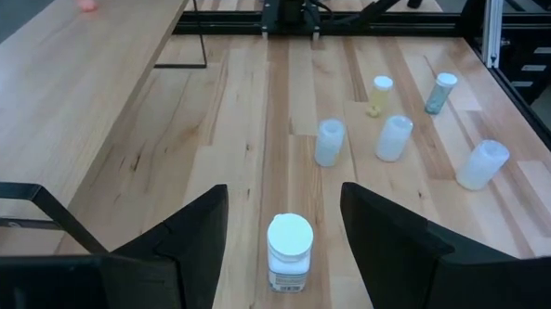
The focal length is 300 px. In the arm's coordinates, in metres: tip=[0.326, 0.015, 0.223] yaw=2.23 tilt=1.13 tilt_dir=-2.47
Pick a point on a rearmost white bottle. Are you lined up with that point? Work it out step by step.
Rearmost white bottle: at (288, 251)
Going straight down, the gripper lands: below the image
Offset right in the image ~ 0.013 m
Offset up in the image ~ 0.048 m
Image right, in the arm's axes = (cos(yaw), sin(yaw)) = (cos(2.23), sin(2.23)) = (-0.612, 0.790)
Image up, in the arm's axes = (-sin(yaw), cos(yaw)) = (-0.790, -0.612)
Move = offset right * image right + offset up * image up = 0.013 * (-0.612, 0.790) + 0.048 * (-0.790, -0.612) = (-0.046, -0.019) m
New position = tip + move = (0.326, 0.015) + (-0.046, -0.019) = (0.280, -0.004) m
Length of the move = sqrt((-0.046)**2 + (-0.019)**2) = 0.050 m
Lined up (within 0.02 m)? 0.050 >= 0.02, so no
